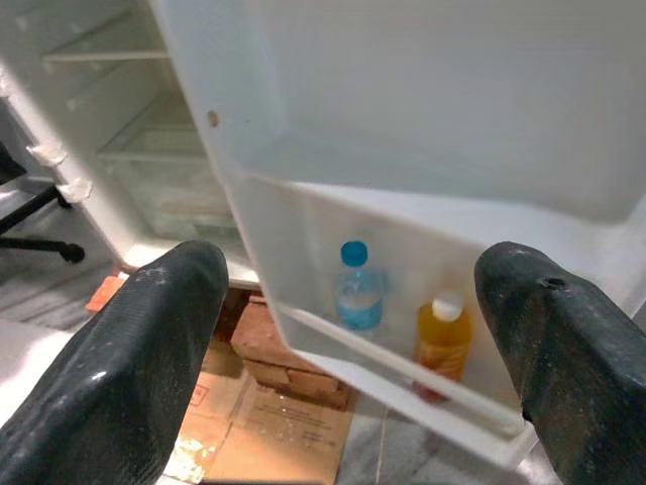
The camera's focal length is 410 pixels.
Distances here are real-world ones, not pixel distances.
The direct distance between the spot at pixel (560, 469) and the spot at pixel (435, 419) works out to 51.4 cm.
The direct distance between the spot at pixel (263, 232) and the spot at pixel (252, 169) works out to 9.3 cm.
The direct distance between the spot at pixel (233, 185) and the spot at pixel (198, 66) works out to 12.2 cm.
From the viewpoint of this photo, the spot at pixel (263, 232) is 48.7 cm away.
